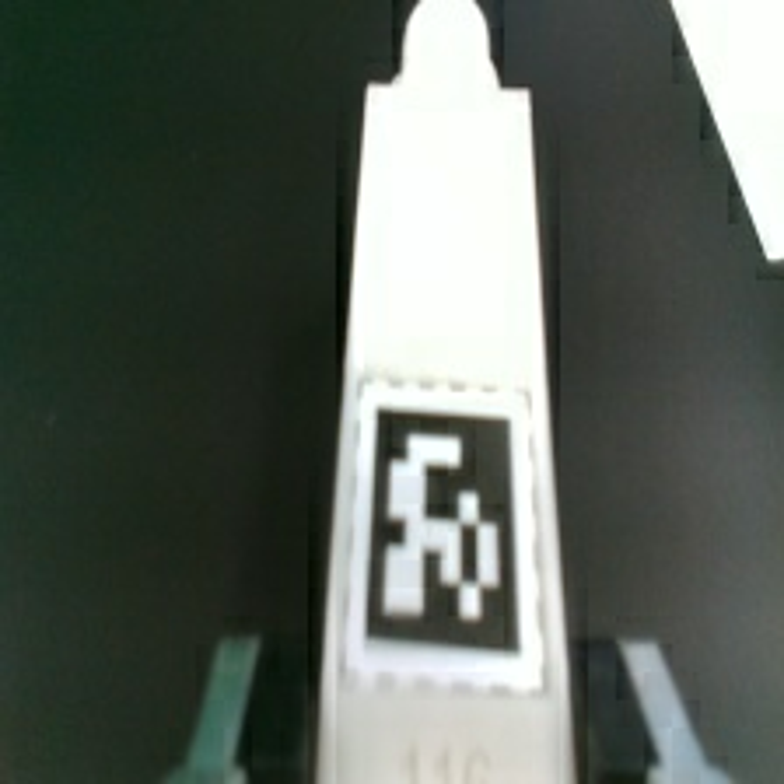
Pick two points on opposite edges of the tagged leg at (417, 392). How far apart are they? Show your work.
True size ≈ 3.0 cm
Endpoints: (344, 392), (547, 392)
Apparent size = 547 − 344 = 203 px
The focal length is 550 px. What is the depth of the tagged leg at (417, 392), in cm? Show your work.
Depth = focal length × true size ÷ apparent size = 550 × 3.0 ÷ 203 = 8.1 cm
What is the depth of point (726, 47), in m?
0.152
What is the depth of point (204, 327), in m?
0.125
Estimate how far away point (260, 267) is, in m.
0.131
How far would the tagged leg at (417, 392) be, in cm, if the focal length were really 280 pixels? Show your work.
Depth = focal length × true size ÷ apparent size = 280 × 3.0 ÷ 203 = 4.1 cm
